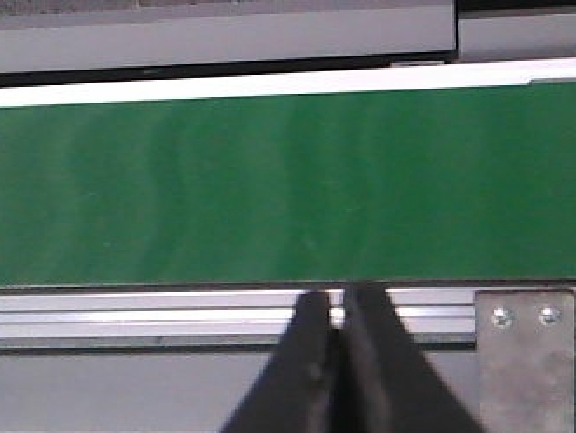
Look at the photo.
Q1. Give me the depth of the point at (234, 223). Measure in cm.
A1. ~34.2 cm

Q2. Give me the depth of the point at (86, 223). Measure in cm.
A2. ~35.5 cm

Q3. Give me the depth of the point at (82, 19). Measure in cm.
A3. ~61.8 cm

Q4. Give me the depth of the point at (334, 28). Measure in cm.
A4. ~60.1 cm

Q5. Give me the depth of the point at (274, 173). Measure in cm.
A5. ~37.0 cm

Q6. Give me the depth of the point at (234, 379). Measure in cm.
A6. ~37.4 cm

